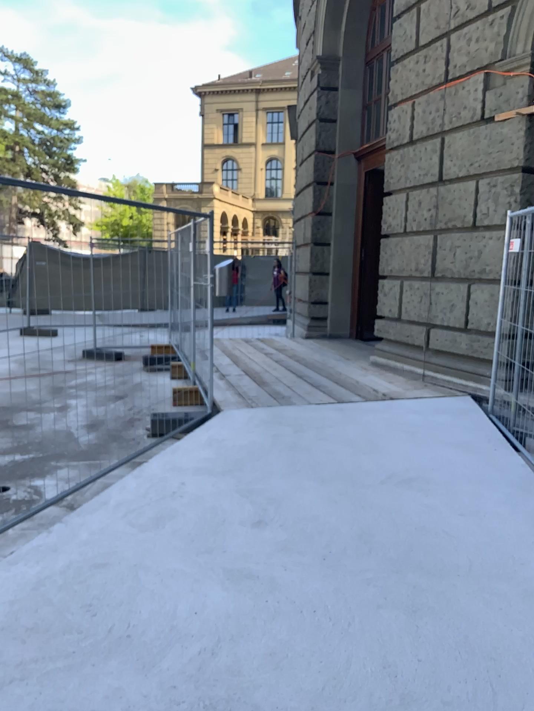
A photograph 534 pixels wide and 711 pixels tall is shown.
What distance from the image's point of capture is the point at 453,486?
3.71 metres

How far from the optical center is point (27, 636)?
2.35 meters

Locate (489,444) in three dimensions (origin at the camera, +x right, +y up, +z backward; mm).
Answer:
(1667, -722, -4461)

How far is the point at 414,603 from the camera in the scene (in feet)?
8.34

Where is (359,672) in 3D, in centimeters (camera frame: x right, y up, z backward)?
(33, -117, -215)

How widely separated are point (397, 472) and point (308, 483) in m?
0.61

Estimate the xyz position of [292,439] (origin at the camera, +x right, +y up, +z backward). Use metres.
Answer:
(0.20, -0.71, -4.63)

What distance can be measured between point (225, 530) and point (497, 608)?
1372 mm

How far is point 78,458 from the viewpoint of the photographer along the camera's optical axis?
4734mm

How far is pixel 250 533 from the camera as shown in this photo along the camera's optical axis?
10.3ft

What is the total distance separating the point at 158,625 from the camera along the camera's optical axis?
7.90 feet

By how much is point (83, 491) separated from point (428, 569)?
2.33m

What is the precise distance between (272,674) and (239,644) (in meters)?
0.20

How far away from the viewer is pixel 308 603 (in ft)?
8.36

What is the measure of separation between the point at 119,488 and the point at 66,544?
68 cm

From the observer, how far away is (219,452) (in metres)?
4.33

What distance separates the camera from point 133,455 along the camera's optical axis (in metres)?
4.78
